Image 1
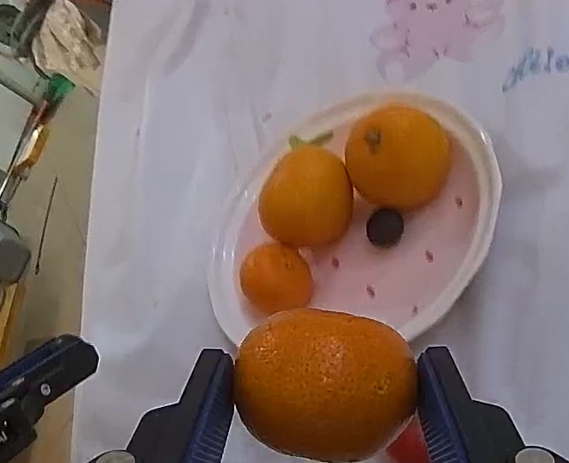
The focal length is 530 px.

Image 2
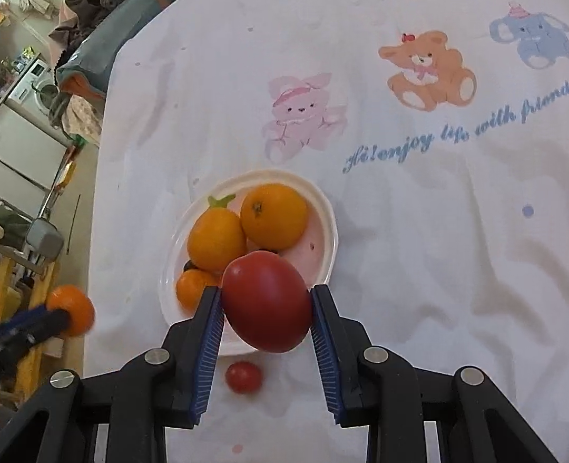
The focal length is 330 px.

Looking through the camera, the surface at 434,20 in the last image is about 32.9 cm away.
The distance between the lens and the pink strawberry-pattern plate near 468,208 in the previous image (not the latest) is 28.9 cm.
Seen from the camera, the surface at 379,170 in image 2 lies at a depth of 28.9 cm.
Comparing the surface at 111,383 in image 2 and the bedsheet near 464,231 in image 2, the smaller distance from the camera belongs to the surface at 111,383 in image 2.
